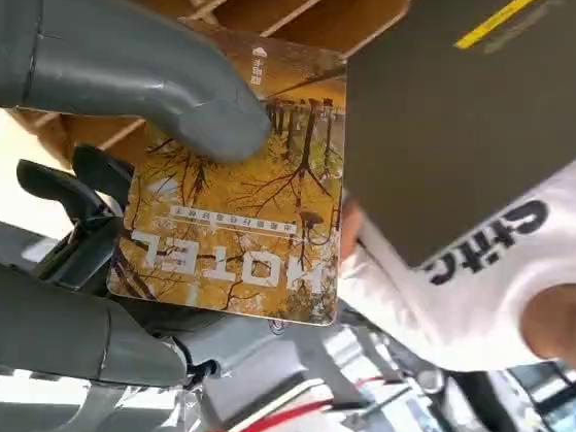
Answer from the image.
(1) How do the spot at pixel <393, 176> and the spot at pixel <561, 143> compare, which is closer to the camera?
Solution: The spot at pixel <561, 143>.
(2) What's the z-distance of the spot at pixel <404, 158> from the camera, in cm? No need to be exact. Say it as you would aloud.
Solution: Thirty-three centimetres.
(3) How far is the spot at pixel <531, 63> located from the spot at pixel <417, 155>, in cm? No need to be exact. Say it as you would aloud.
Solution: Ten centimetres.
(4) is the spot at pixel <67, 146> further away than 41 centimetres from cam
Reply YES or NO.
Solution: NO.
(5) how far apart the spot at pixel <404, 158> and the spot at pixel <503, 171>
Answer in cm. No need to be exact. Say it as you would aloud.
Solution: Seven centimetres.
